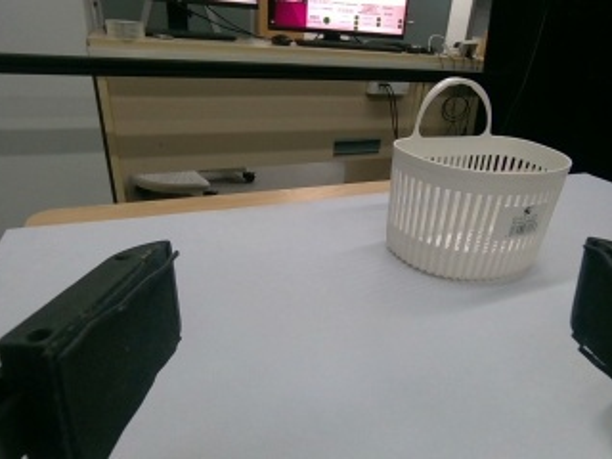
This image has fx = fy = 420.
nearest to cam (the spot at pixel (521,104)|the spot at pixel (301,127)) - the spot at pixel (521,104)
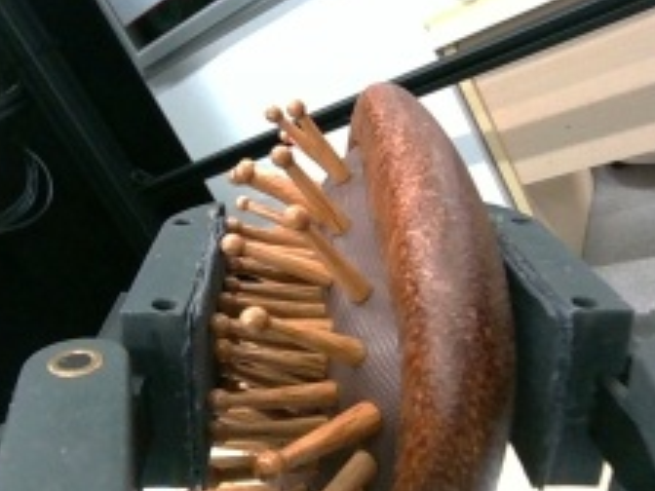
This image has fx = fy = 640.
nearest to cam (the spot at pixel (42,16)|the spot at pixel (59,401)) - the spot at pixel (59,401)
